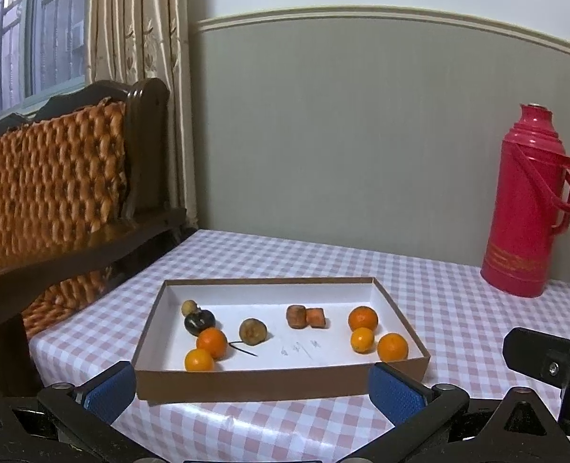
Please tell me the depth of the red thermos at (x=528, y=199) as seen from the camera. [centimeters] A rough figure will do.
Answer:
Approximately 55 centimeters.
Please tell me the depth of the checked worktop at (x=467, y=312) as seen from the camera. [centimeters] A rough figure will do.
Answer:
Approximately 53 centimeters.
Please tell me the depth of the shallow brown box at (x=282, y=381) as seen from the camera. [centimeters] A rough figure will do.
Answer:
Approximately 34 centimeters.
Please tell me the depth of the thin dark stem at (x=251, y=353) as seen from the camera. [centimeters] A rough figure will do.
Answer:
Approximately 42 centimeters.
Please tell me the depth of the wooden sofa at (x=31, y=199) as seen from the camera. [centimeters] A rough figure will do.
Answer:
Approximately 84 centimeters.
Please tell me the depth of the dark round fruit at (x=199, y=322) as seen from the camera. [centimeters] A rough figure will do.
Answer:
Approximately 45 centimeters.
